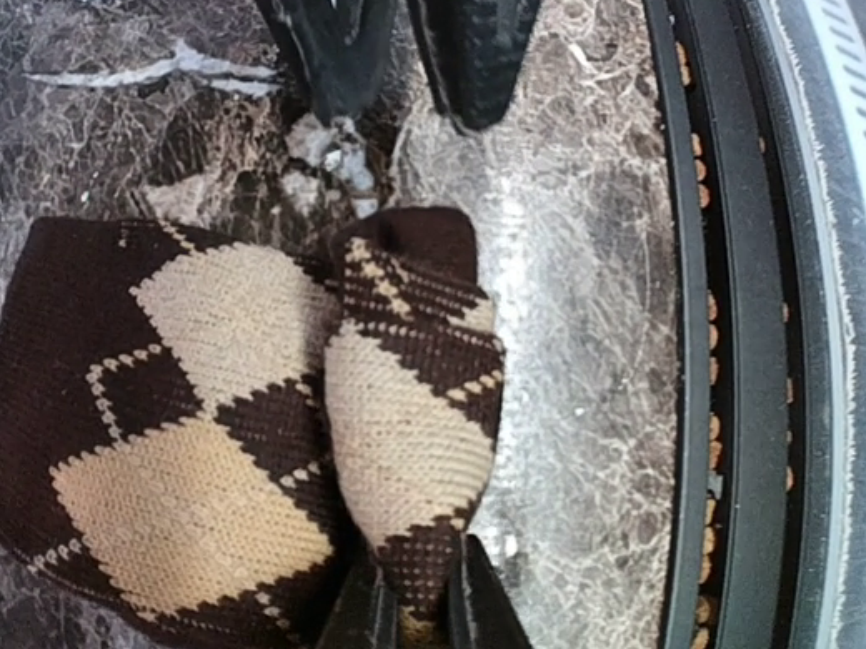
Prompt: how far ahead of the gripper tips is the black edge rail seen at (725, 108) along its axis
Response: ~10.6 cm.

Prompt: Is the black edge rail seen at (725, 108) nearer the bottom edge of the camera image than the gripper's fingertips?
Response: No.

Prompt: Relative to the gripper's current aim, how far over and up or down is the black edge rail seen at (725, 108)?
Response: 10.0 cm to the right and 6.2 cm up.

